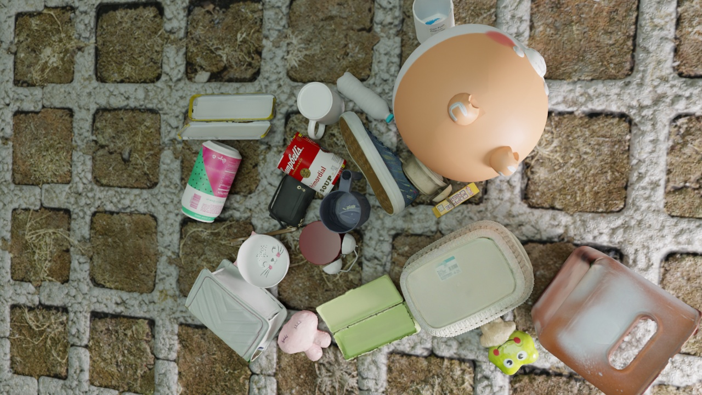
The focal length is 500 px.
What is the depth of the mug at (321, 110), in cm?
103.1
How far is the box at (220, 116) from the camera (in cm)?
110.1
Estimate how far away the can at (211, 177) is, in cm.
109.9
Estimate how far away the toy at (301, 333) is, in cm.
107.7
